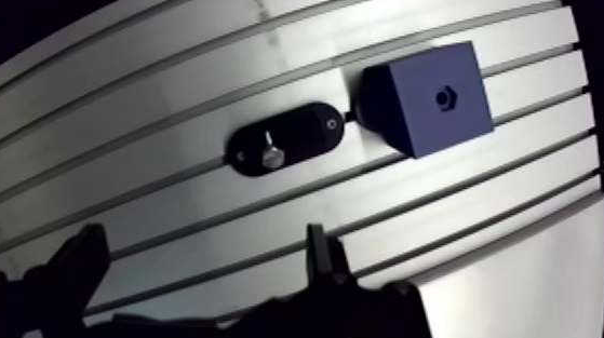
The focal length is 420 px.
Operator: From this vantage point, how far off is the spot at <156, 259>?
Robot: 37.4 centimetres
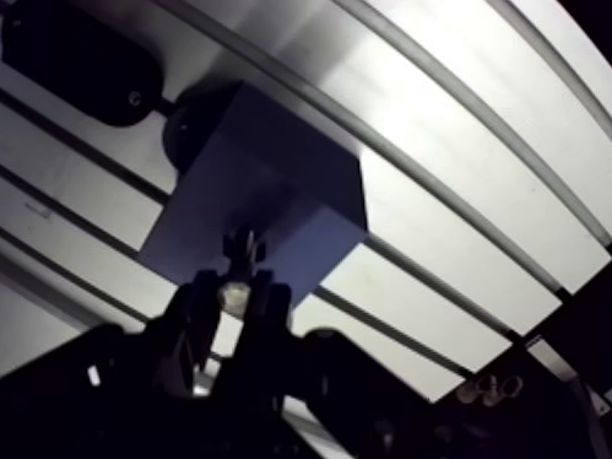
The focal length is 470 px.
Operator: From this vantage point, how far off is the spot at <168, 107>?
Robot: 23.7 centimetres
